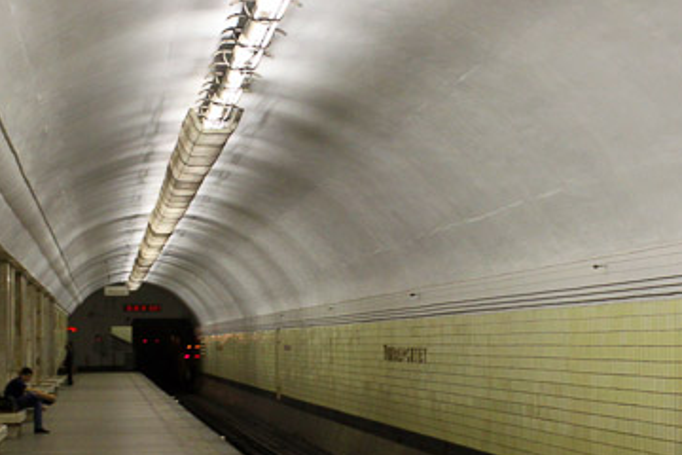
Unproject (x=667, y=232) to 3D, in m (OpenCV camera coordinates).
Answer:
(2.20, 0.03, 8.43)

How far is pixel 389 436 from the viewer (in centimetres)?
1688

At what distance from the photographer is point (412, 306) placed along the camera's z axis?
50.2 feet

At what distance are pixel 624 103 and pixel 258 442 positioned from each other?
1761 cm

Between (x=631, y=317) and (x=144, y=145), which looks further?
(x=144, y=145)

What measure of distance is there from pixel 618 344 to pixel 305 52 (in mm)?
3403

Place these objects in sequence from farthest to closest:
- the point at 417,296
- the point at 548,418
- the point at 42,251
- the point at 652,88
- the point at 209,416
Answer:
the point at 209,416 > the point at 42,251 > the point at 417,296 > the point at 548,418 > the point at 652,88

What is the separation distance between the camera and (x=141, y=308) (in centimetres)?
4939

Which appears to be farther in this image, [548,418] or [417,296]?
[417,296]

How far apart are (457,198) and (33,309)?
18.0 metres

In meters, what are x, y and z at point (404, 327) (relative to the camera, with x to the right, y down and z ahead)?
(0.80, 1.25, 15.70)

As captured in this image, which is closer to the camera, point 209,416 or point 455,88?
point 455,88

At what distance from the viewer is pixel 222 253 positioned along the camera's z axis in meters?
26.8

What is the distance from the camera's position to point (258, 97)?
1214 centimetres

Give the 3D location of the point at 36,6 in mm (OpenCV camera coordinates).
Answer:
(-1910, -1385, 8021)

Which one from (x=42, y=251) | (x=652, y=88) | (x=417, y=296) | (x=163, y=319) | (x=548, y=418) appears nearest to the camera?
(x=652, y=88)

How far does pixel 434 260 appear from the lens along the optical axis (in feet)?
45.3

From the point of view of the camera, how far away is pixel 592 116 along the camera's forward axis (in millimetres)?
8336

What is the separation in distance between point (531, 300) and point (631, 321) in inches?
80.8

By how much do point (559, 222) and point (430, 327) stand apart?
15.7ft

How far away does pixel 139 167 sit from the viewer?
55.9ft

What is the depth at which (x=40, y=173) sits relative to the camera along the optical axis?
1442cm

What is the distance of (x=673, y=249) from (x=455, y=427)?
5.75 meters
